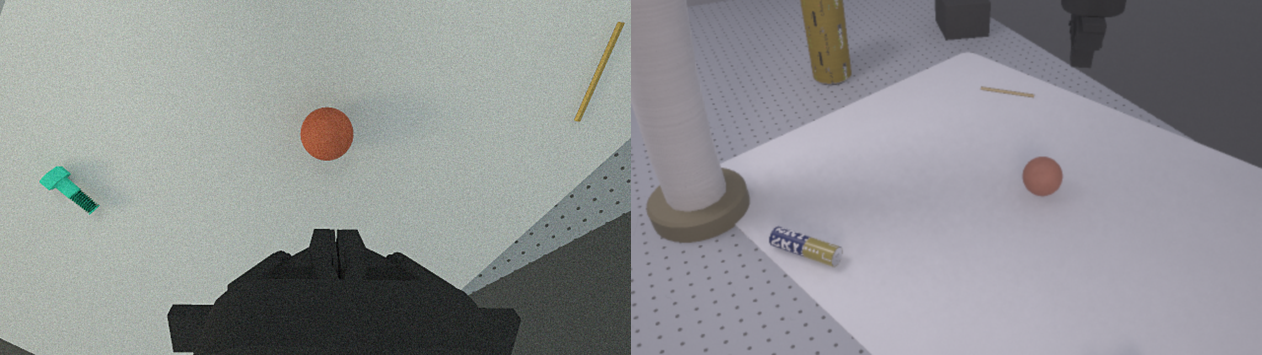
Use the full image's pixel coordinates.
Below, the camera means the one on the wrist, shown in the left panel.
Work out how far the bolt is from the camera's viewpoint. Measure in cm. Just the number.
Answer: 30.2
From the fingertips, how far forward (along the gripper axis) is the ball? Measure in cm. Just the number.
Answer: 10.4
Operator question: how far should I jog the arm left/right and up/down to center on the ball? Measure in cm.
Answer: 0.1 left and 2.5 up
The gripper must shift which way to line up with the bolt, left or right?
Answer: left
